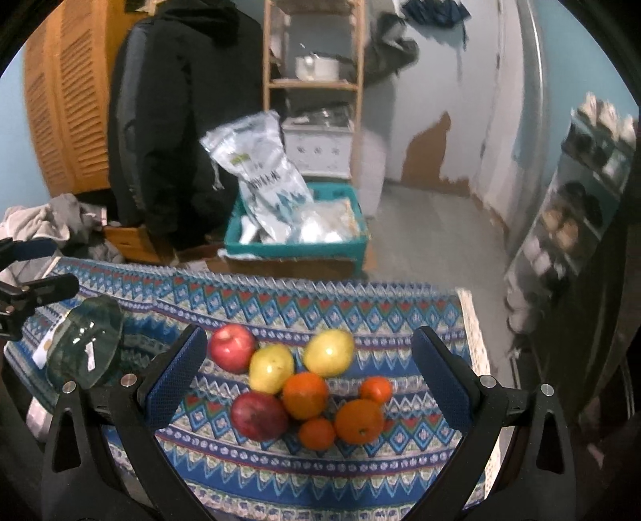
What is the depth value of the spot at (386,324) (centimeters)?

39.9

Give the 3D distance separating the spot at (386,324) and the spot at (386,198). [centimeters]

120.0

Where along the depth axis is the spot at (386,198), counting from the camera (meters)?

1.443

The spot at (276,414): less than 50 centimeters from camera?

yes

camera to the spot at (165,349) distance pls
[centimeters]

34.0

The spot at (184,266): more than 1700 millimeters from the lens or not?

no

